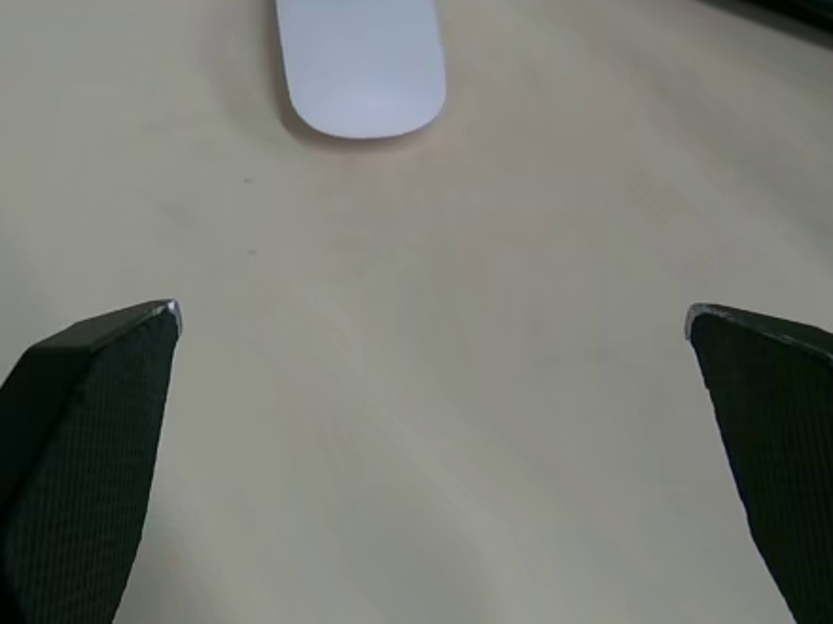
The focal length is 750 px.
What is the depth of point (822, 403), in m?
0.074
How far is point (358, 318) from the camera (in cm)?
20.0
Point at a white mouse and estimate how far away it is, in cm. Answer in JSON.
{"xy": [364, 57], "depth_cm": 25.3}
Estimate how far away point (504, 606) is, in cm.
15.2
